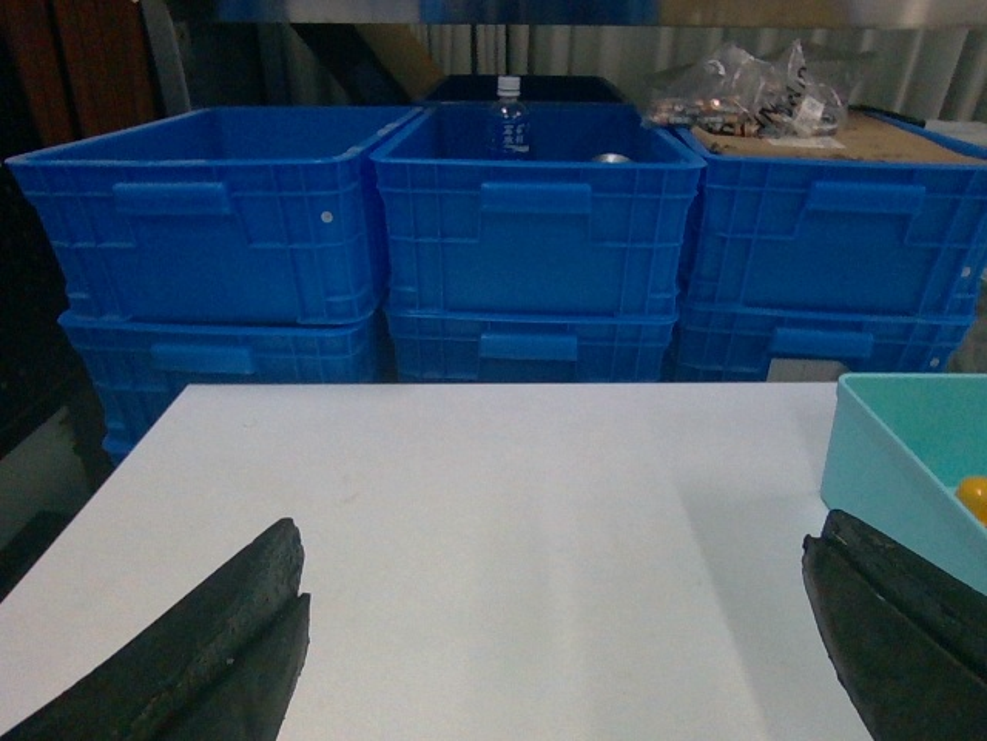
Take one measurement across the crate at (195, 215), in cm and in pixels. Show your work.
Physical size ≈ 31.1 cm
Endpoints: (40, 215), (381, 215)
Size in pixels = 381 − 40 = 341 px
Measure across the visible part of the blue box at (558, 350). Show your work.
Physical size ≈ 29.1 cm
Endpoints: (395, 344), (664, 354)
Size in pixels = √((664 − 395)² + (354 − 344)²) = 269 px
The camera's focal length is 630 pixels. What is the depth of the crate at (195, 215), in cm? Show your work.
Depth = focal length × physical size / size in pixels = 630 × 31.1 / 341 = 57.5 cm
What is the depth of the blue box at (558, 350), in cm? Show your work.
Depth = focal length × physical size / size in pixels = 630 × 29.1 / 269 = 68.2 cm
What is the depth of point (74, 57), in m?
0.819
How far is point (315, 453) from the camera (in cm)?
53.4
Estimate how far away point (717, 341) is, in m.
0.704
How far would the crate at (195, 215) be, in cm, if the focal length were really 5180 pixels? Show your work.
Depth = focal length × physical size / size in pixels = 5180 × 31.1 / 341 = 472.4 cm
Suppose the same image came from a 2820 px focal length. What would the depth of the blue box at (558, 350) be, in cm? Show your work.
Depth = focal length × physical size / size in pixels = 2820 × 29.1 / 269 = 305.1 cm
